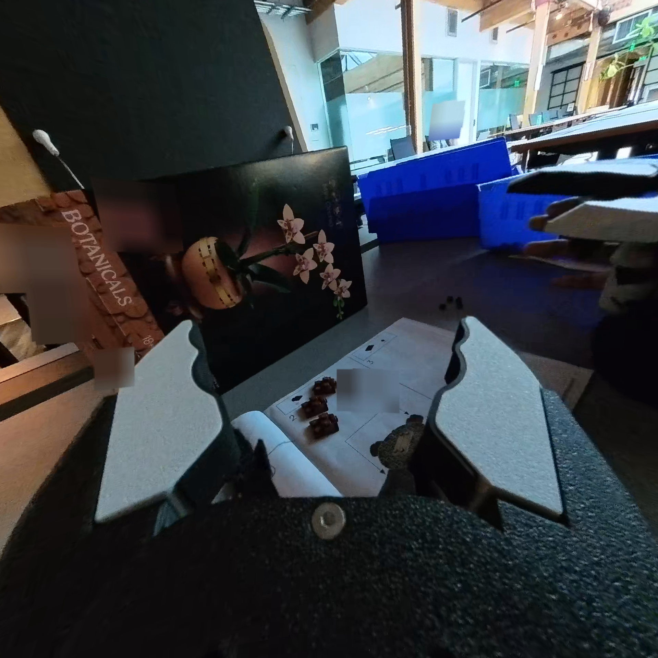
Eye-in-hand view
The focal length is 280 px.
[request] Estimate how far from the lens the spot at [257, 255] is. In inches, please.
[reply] 10.1in
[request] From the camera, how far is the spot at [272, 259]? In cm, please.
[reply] 26.9cm
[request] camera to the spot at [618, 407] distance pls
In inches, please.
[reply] 7.3in
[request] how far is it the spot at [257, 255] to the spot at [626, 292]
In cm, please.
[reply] 28.4cm
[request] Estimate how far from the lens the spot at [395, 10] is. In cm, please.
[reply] 445.3cm
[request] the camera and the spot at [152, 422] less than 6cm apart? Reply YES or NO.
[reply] NO
